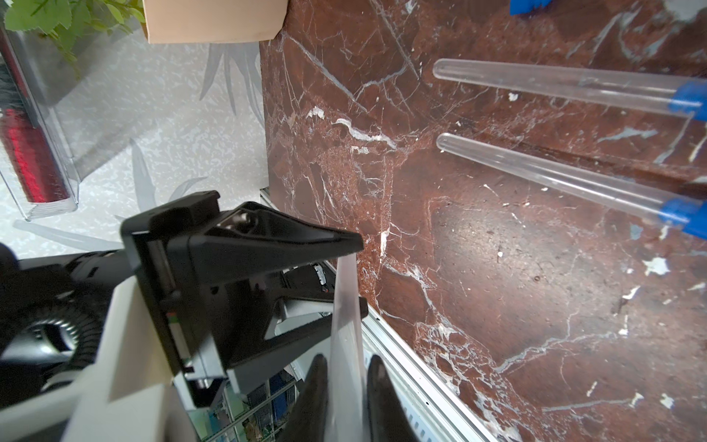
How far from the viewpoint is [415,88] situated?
238 millimetres

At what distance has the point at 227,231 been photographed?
0.386ft

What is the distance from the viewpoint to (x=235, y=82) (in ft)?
1.784

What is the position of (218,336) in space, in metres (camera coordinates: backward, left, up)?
(-0.123, 0.062, -0.052)

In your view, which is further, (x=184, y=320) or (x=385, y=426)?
(x=184, y=320)

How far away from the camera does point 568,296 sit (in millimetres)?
180

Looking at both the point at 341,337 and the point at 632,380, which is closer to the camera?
the point at 341,337

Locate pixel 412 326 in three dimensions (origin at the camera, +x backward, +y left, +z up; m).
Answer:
(-0.321, -0.087, -0.124)

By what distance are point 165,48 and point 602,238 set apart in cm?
65.6

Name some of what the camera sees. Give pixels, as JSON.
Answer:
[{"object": "clear test tube", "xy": [345, 336]}]

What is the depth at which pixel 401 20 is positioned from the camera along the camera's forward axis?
0.233 metres

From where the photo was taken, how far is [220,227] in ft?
0.386

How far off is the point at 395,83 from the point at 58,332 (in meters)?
0.298

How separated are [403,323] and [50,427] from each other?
322 millimetres

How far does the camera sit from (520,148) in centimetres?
18.2

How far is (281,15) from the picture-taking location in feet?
1.227

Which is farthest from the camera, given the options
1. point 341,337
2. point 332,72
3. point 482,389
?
point 332,72
